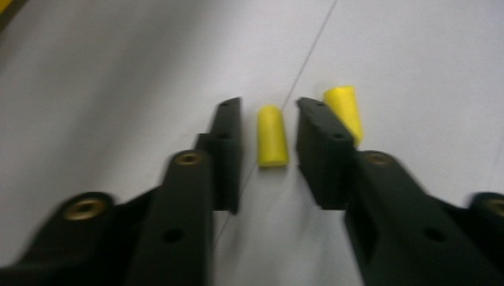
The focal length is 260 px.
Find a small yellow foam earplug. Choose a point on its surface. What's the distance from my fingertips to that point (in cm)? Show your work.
Where the fingertips would meet: at (263, 131), depth ≈ 10.8 cm
Small yellow foam earplug: at (273, 153), depth ≈ 9.6 cm
Ahead = object depth - fingertip depth = 9.6 - 10.8 = -1.2 cm
Right of the fingertips ≈ 0.3 cm
Down from the fingertips ≈ 0.8 cm
Distance = sqrt(ahead^2 + right^2 + down^2) = sqrt((-1.2)^2 + 0.3^2 + 0.8^2) = 1.5 cm
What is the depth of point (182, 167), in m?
0.068
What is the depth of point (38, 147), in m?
0.106
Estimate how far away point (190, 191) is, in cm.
6.0
